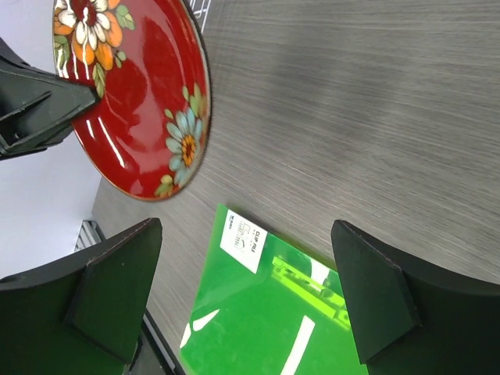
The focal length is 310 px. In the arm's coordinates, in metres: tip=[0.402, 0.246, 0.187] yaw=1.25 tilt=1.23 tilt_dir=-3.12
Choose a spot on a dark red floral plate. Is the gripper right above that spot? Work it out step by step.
Dark red floral plate: pixel (134, 48)
Where the gripper would land: (378, 238)
Offset right in the image ≈ -0.064 m
Offset up in the image ≈ 0.110 m
Image right, in the arm's axes = (cos(yaw), sin(yaw)) = (cos(1.25), sin(1.25)) = (0.315, 0.949)
Image up, in the arm's axes = (-sin(yaw), cos(yaw)) = (-0.949, 0.315)
Move = offset right · image right + offset up · image up = -0.064 · (0.315, 0.949) + 0.110 · (-0.949, 0.315) = (-0.125, -0.026) m
New position = tip + move = (0.402, 0.246) + (-0.125, -0.026) = (0.277, 0.220) m
Length of the move = √((-0.125)² + (-0.026)²) = 0.128 m
Lined up (within 0.02 m)? 0.128 ≥ 0.02, so no
